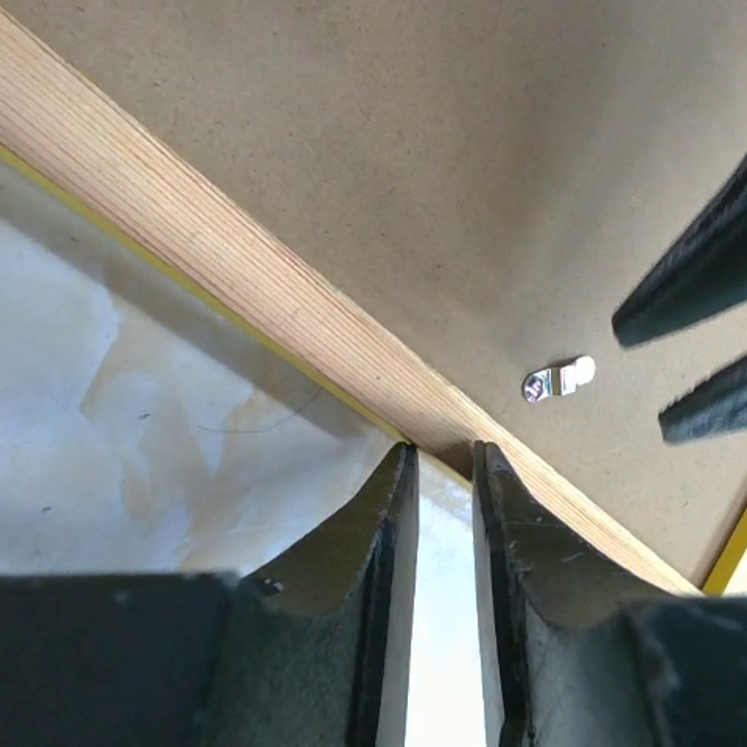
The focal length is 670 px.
For the backing board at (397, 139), what's the left/right correction for the gripper? Reply in plain English. The lateral move that lines the hand up with the backing board is 0.9 centimeters to the left.
Figure out the distance from the fingertips to the small metal turn clip. Reply in plain English. Right now, the small metal turn clip is 4.2 centimeters from the gripper tips.
Suppose you drive the end effector forward by 9 centimeters. Would you still come up short of the backing board? No
